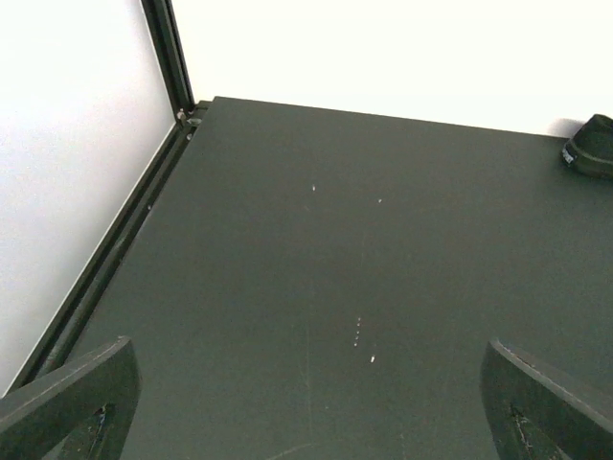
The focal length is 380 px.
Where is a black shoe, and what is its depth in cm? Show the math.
Position in the image: (586, 152)
Edges: (586, 123), (586, 173)
Span in pixels = 173 − 123 = 50 px
True span ≈ 6.8 cm
Depth = focal length × true span ÷ span in pixels = 380 × 6.8 ÷ 50 = 51.7 cm
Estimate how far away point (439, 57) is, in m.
0.51
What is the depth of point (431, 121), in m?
0.58
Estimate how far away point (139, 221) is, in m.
0.47
